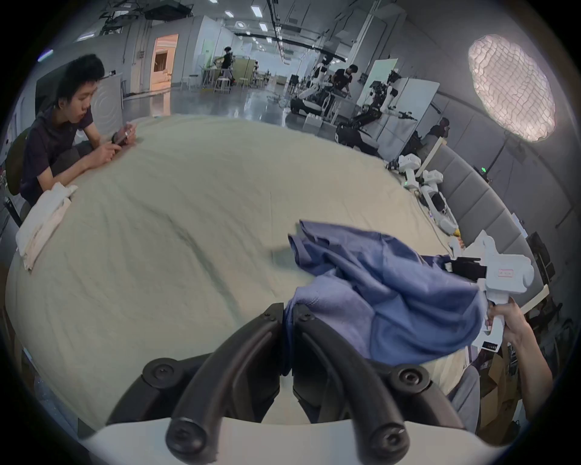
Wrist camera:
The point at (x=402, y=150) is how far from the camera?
I'd say 84.5 in.
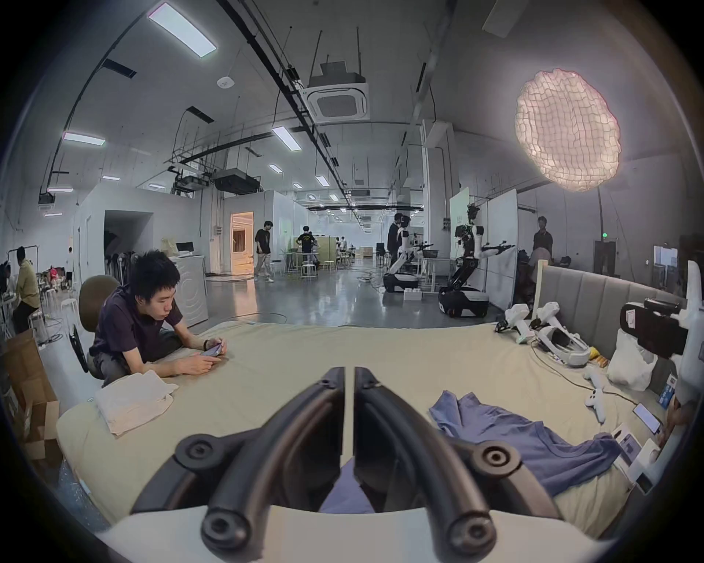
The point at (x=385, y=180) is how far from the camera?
I'd say 287.9 in.
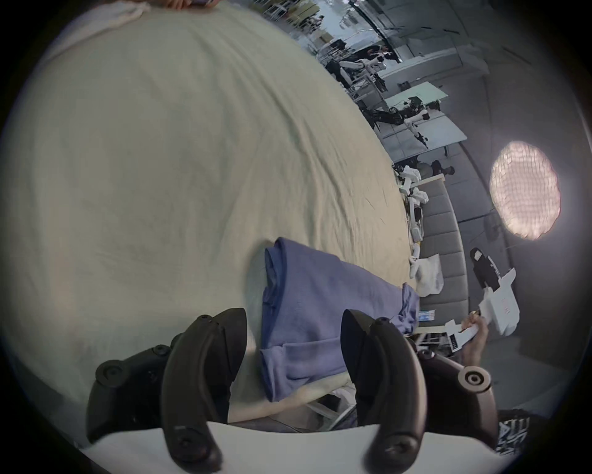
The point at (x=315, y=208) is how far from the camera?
I'd say 8.8 in.
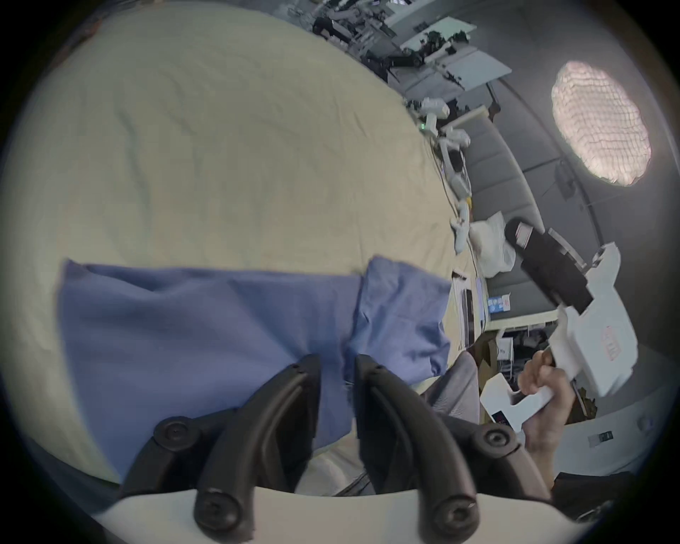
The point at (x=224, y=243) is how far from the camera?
I'd say 5.3 in.
